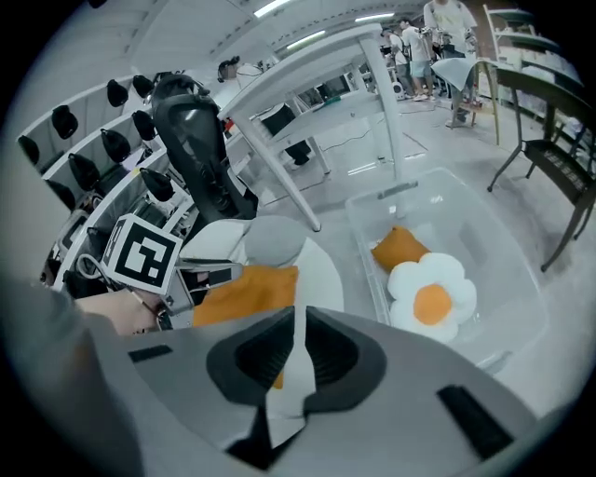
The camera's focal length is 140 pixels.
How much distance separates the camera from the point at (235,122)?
Roughly 0.422 metres.
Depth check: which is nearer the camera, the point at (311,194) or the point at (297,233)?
The point at (297,233).
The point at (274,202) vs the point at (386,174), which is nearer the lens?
The point at (386,174).
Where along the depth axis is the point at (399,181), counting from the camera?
Roughly 0.462 metres.
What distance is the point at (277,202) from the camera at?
Roughly 1.429 metres.
